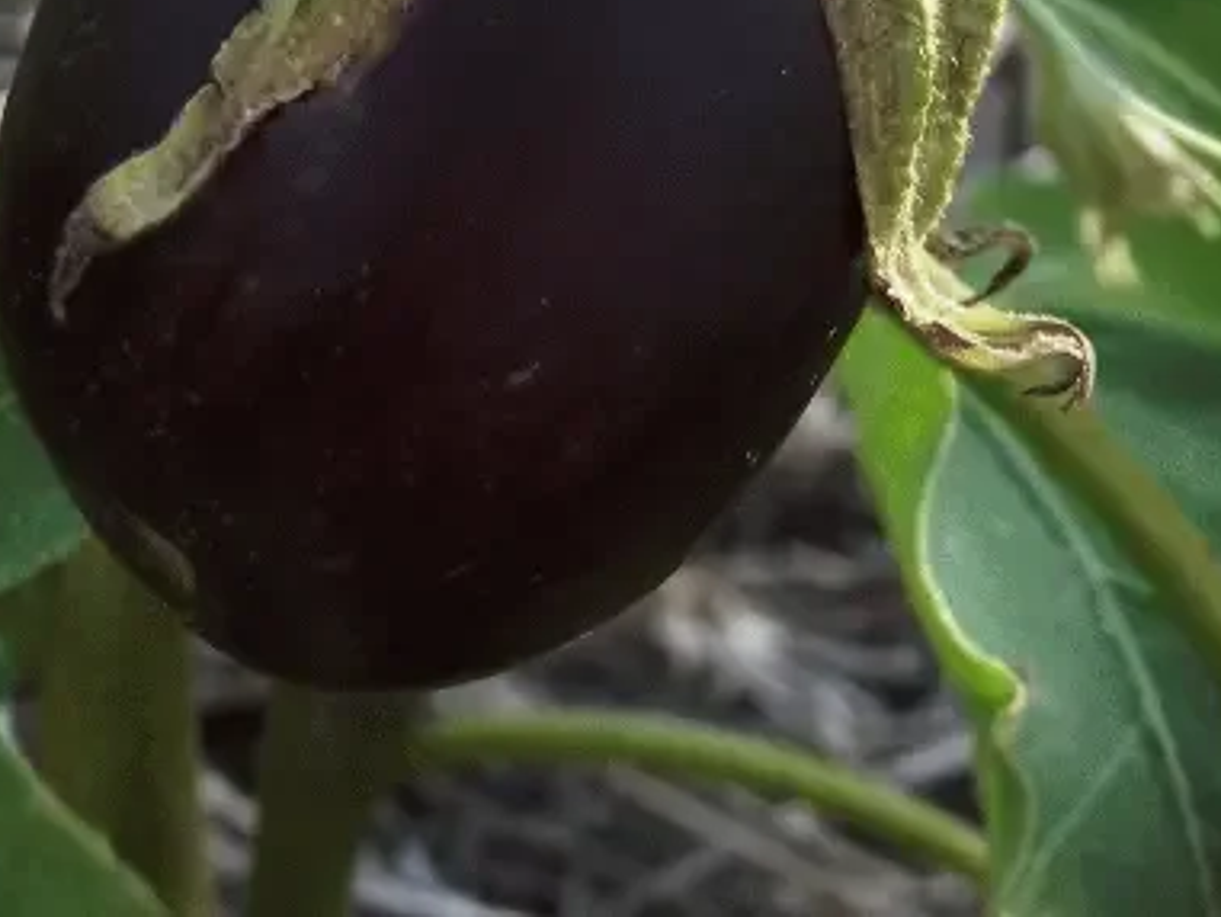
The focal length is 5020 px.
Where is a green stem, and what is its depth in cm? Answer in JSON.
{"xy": [713, 764], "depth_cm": 61.5}
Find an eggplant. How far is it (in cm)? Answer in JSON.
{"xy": [424, 200], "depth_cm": 38.5}
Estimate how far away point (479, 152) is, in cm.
38.5
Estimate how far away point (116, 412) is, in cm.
39.6
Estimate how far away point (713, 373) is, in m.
0.395
